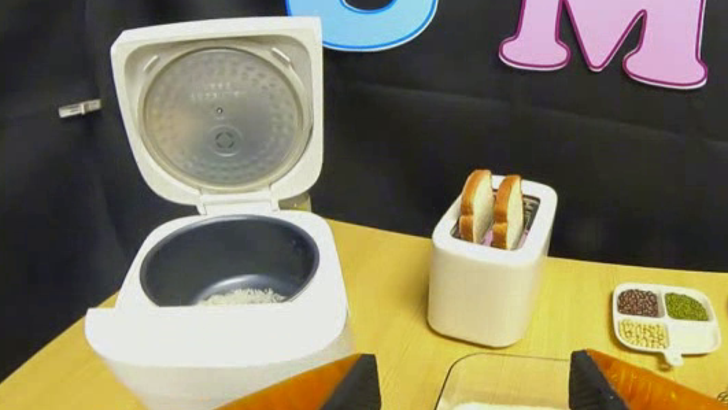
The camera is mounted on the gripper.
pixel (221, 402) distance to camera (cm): 31.0
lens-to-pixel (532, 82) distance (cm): 63.0
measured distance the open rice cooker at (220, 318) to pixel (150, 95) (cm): 30.5
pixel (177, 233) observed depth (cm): 50.4
